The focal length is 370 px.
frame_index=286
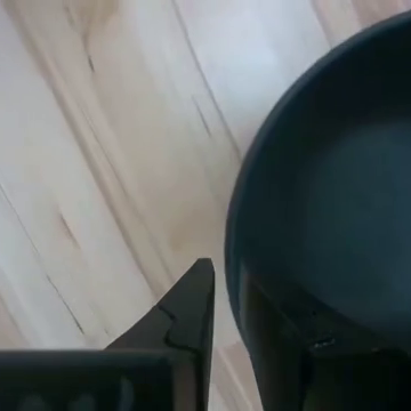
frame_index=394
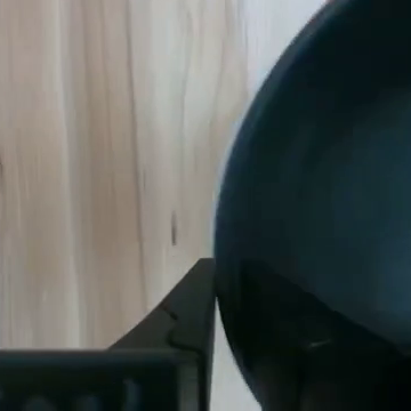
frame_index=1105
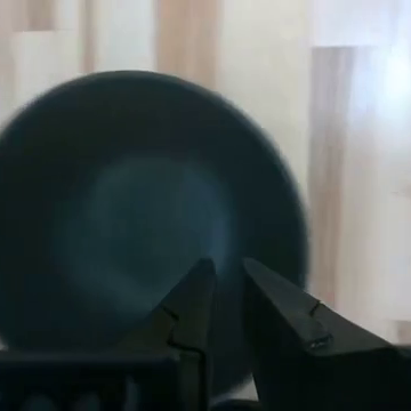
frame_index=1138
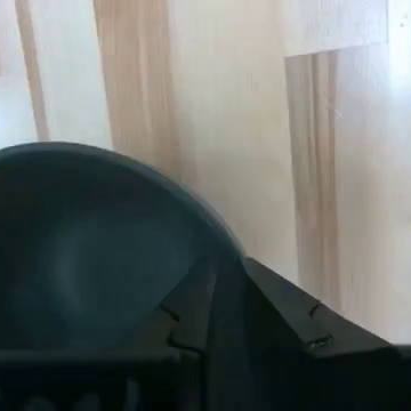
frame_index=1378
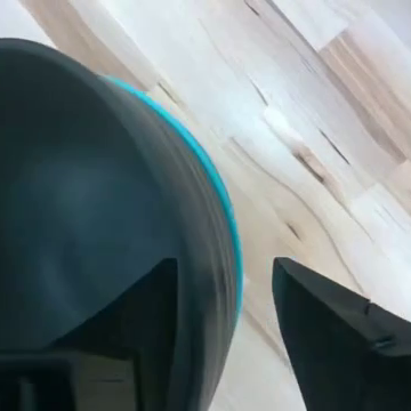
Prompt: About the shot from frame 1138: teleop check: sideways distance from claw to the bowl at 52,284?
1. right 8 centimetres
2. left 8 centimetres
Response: 2

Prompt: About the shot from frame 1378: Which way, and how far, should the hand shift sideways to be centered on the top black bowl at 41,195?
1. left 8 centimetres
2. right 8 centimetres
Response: 1

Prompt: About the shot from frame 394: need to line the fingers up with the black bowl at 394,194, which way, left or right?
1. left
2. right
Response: 2

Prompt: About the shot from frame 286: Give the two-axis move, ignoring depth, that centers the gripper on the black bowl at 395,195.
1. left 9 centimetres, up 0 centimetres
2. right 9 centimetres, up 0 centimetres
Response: 2

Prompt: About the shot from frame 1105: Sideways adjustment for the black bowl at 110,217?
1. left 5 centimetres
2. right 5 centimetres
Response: 1

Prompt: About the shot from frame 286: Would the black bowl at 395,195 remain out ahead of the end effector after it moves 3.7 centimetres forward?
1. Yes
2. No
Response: 1

